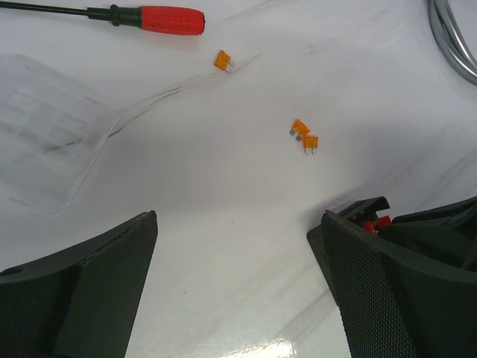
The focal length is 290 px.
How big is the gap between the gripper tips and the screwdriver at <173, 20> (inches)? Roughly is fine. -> 8 inches
